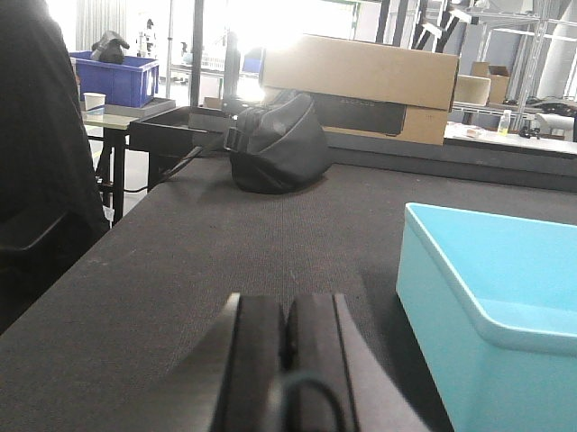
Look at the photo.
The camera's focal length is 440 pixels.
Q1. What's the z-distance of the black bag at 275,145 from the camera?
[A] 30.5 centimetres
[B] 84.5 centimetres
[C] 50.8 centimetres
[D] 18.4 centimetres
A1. [B]

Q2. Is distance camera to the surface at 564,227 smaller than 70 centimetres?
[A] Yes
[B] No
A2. [A]

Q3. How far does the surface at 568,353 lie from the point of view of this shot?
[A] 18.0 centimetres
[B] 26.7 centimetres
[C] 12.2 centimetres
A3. [B]

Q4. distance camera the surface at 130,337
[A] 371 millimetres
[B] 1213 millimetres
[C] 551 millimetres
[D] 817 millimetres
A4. [A]

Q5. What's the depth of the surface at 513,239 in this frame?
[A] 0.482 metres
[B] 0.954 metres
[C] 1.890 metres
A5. [A]

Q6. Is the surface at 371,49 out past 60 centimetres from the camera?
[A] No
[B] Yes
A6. [B]

